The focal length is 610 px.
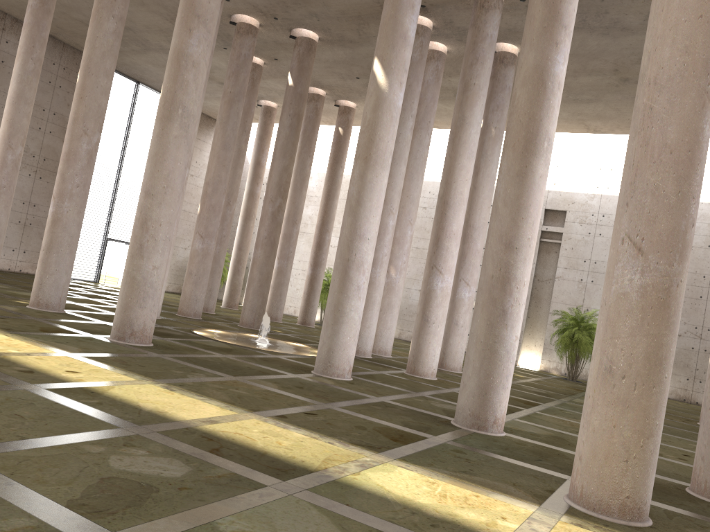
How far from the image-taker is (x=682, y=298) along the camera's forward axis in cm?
642

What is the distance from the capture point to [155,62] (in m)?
28.0

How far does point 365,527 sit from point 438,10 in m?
16.7

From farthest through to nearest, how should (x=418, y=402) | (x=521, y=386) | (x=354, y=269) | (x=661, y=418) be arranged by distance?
(x=521, y=386)
(x=354, y=269)
(x=418, y=402)
(x=661, y=418)

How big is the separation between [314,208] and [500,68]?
1683 centimetres

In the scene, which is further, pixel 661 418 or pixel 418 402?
pixel 418 402

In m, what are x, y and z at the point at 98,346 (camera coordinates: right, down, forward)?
(-4.63, 1.44, 11.08)

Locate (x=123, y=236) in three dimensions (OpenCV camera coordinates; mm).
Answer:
(-12075, -1534, 32014)

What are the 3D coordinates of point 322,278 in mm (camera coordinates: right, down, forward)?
(-1479, 588, 28205)

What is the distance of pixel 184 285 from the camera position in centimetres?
2086

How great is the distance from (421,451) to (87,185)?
11.6m

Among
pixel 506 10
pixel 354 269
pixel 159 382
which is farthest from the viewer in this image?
pixel 506 10

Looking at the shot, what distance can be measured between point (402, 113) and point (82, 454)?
15.3 metres

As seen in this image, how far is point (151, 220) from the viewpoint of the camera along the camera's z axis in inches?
477

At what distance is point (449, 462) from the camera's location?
7344 millimetres

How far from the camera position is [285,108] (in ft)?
70.0

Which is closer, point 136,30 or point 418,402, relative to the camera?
point 418,402

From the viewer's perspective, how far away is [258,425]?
7370mm

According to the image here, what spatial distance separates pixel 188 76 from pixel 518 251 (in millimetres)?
7366

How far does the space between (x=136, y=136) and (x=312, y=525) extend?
30811 millimetres

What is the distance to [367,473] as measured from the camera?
6223 millimetres

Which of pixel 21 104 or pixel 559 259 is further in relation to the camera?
pixel 559 259

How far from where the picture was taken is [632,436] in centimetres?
621
